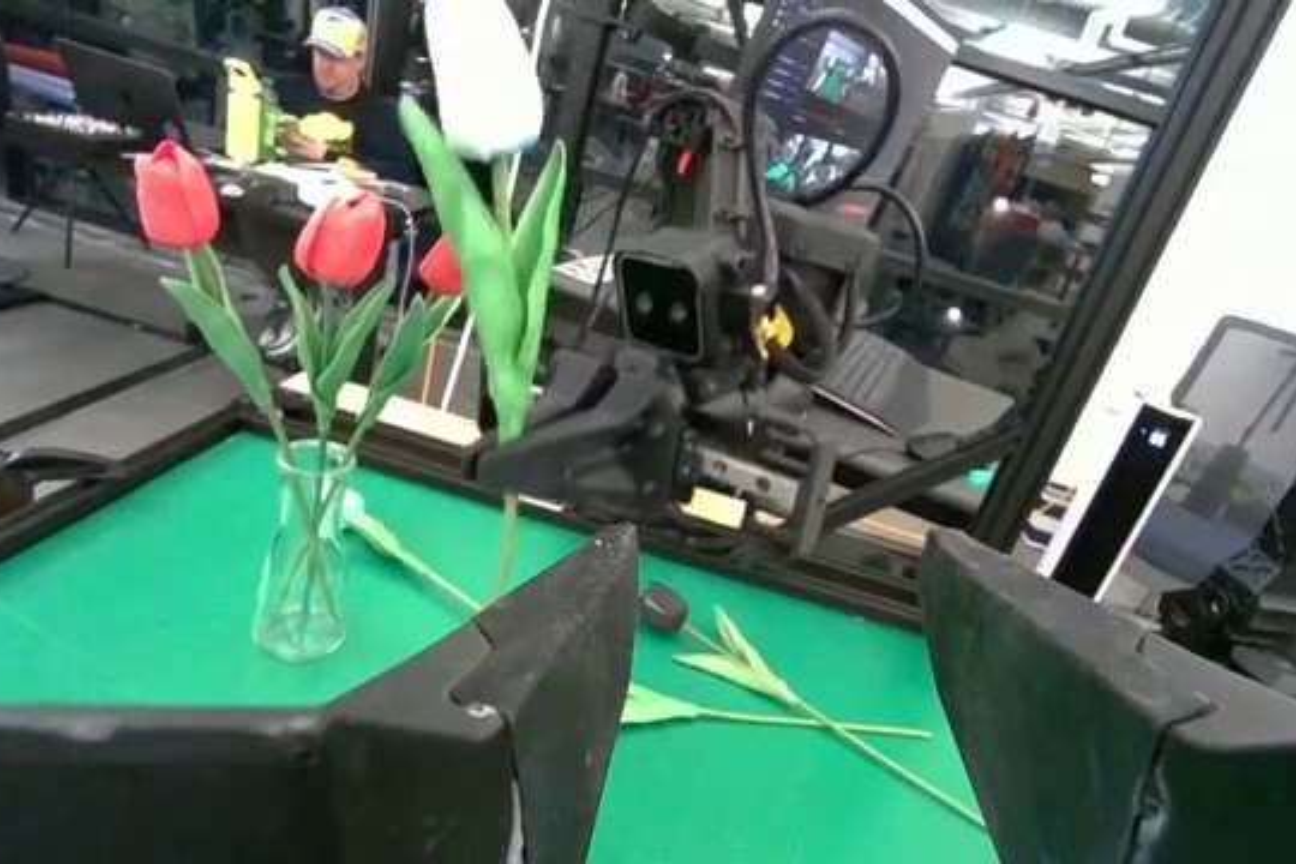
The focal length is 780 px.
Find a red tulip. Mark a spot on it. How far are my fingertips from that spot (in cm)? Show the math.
Where the fingertips would meet: pixel (770, 576), depth: about 11.0 cm
Red tulip: pixel (176, 195), depth: about 35.2 cm
Forward = object depth - fingertip depth = 35.2 - 11.0 = 24.2 cm
Right of the fingertips: about -24.9 cm
Down from the fingertips: about -13.1 cm
Straight-line distance = sqrt(forward^2 + right^2 + down^2) = sqrt(24.2^2 + (-24.9)^2 + (-13.1)^2) = 37.1 cm
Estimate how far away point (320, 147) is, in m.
2.421
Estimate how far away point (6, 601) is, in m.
0.487
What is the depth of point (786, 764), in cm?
55.8
